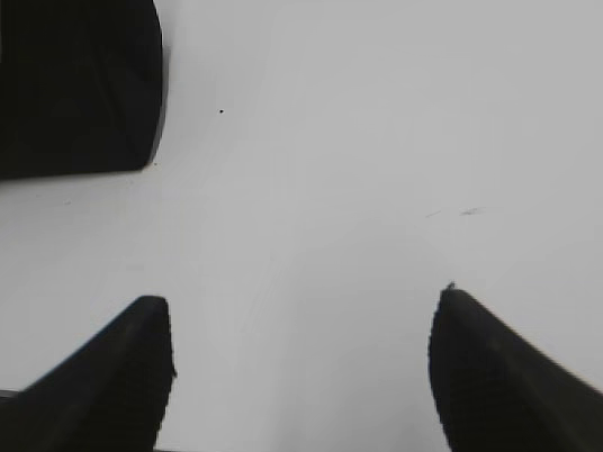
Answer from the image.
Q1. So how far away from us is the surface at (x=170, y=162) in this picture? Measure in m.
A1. 0.434 m

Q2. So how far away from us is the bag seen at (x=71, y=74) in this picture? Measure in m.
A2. 0.366 m

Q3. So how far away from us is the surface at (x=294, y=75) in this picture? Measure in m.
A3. 0.483 m

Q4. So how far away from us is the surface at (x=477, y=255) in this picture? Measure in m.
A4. 0.379 m

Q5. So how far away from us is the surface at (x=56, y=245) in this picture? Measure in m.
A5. 0.395 m

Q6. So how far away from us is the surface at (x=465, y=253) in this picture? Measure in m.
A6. 0.381 m

